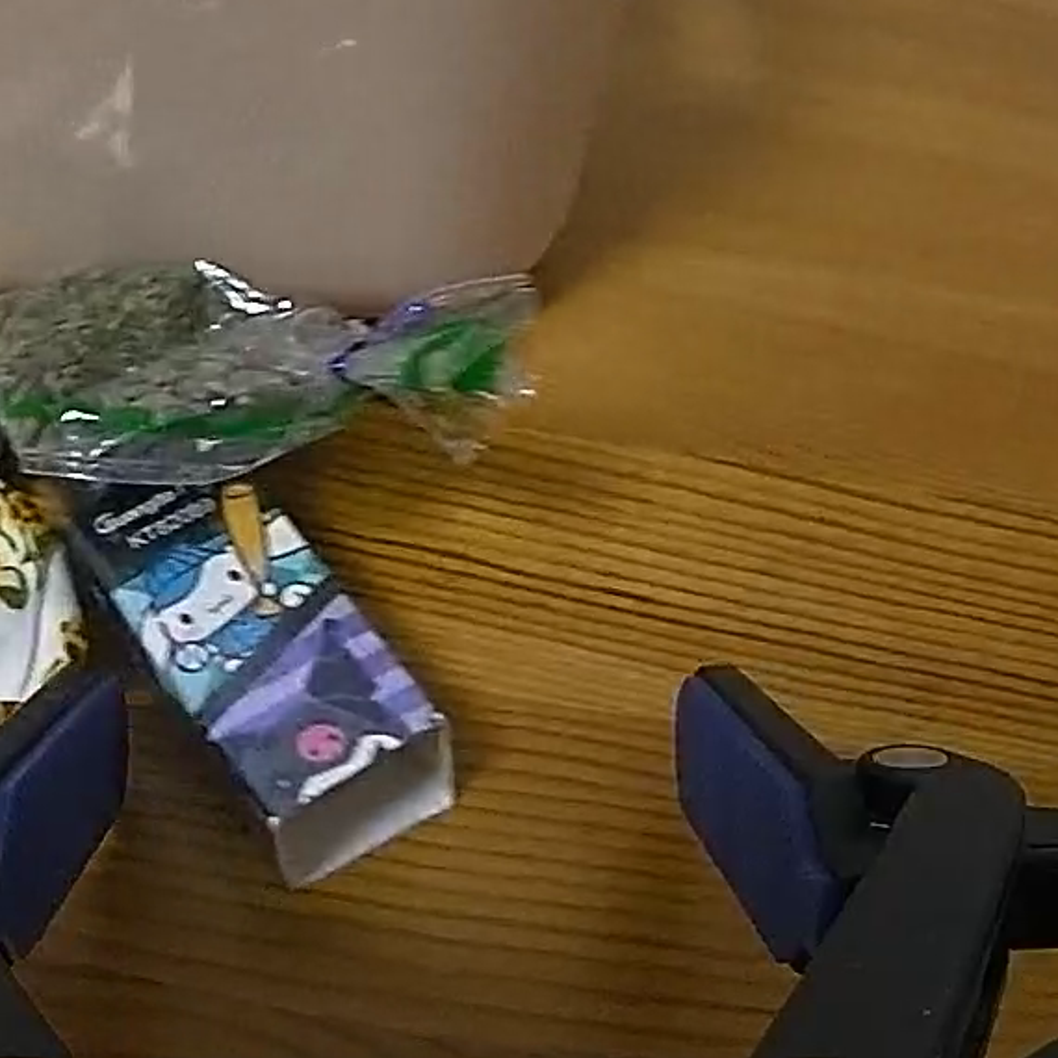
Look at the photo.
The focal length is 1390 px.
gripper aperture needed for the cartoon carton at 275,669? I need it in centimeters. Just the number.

2.5

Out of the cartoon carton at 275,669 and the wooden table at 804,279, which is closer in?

cartoon carton

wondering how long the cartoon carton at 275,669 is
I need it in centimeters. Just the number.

5.2

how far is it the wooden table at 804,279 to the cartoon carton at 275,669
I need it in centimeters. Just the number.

13.5

